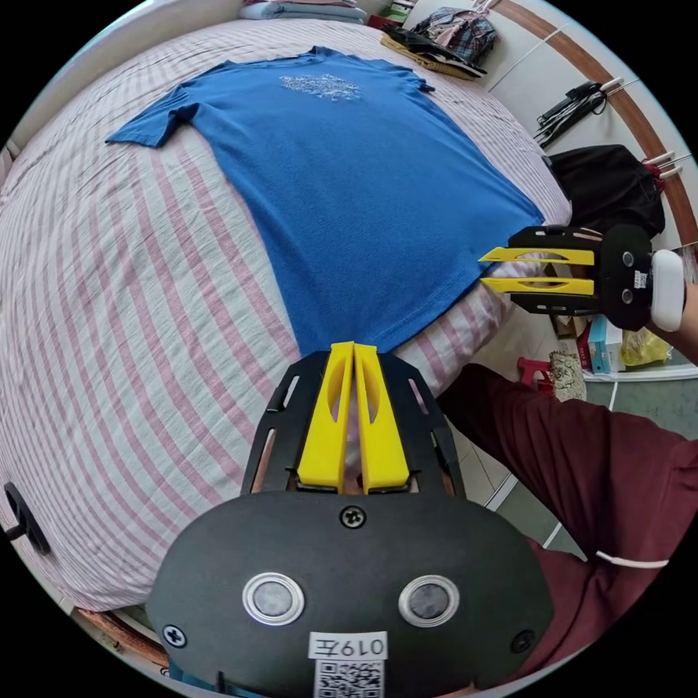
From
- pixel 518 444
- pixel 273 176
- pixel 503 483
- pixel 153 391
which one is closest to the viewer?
pixel 153 391

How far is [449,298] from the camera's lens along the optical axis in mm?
272

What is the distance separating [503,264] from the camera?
0.31 m

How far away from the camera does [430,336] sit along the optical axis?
267mm

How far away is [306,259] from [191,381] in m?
0.18

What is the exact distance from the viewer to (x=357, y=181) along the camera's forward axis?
0.846 feet

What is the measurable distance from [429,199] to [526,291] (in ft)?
0.66

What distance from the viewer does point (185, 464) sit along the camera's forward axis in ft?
0.59

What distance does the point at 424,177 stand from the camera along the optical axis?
0.29 meters

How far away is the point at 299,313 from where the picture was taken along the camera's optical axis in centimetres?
23.0

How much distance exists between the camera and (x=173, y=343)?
0.19 metres

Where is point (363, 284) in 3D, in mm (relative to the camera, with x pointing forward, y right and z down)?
(250, 17, -75)

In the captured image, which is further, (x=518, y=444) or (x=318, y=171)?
(x=518, y=444)

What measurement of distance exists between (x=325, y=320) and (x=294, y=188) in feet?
0.60

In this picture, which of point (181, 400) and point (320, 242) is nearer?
point (181, 400)

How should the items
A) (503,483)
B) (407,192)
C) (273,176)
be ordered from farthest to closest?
(503,483) > (407,192) > (273,176)

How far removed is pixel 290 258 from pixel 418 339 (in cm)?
17.8

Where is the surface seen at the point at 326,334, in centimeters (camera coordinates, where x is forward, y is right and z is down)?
(23.5, -2.4, -1.6)

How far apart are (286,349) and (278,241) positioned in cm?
12.4

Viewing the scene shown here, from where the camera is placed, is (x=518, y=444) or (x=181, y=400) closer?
(x=181, y=400)

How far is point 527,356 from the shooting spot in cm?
142.3

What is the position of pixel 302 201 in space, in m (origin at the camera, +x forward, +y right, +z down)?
(0.237, -0.058, -0.186)

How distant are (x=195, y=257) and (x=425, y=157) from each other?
1.353ft
